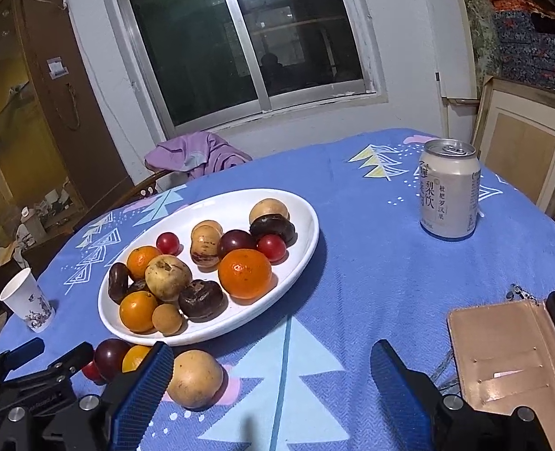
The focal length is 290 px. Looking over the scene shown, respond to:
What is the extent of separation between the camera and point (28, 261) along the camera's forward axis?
1034 mm

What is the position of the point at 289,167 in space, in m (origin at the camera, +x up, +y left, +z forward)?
(0.104, -0.022, 0.509)

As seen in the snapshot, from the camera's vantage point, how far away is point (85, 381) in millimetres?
209

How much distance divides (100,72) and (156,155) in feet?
2.134

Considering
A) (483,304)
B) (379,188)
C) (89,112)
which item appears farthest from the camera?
(89,112)

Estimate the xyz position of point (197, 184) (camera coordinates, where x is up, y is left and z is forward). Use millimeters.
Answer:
(87, 162, 568)

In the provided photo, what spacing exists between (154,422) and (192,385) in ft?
0.182

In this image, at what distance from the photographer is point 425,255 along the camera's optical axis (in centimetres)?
24.6

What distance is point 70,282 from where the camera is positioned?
0.405m

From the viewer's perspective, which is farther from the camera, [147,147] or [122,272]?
[147,147]

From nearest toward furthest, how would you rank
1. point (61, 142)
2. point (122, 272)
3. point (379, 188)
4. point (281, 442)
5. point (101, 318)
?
1. point (281, 442)
2. point (101, 318)
3. point (122, 272)
4. point (379, 188)
5. point (61, 142)

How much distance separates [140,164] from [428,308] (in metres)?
1.537

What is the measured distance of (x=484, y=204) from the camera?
0.275 m

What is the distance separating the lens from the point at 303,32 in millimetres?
1182

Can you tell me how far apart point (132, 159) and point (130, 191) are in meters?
0.383

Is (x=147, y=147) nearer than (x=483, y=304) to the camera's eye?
No

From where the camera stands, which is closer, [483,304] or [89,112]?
[483,304]

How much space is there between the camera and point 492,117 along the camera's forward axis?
974 millimetres

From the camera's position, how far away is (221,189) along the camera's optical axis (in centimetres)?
50.7

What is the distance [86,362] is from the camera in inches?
7.06

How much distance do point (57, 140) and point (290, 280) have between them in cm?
124.0

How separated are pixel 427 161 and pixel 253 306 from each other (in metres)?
0.202

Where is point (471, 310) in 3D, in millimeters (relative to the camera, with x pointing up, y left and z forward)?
(-58, -147, 173)
